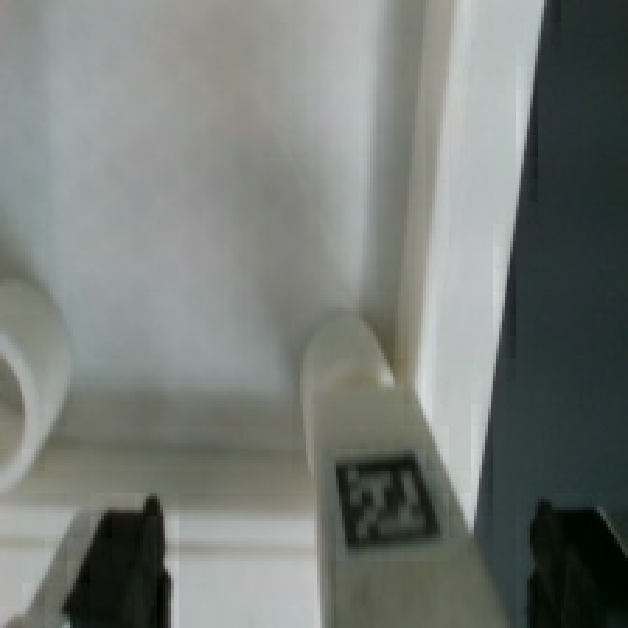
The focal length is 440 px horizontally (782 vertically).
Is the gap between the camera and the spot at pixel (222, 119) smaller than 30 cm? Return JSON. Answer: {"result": true}
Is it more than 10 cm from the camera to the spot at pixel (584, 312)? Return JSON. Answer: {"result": true}
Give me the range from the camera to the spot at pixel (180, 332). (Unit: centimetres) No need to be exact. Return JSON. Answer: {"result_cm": 16}
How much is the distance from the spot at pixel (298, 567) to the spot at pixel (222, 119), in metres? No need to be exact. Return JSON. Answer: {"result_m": 0.09}
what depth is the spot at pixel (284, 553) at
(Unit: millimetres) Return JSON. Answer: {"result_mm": 150}
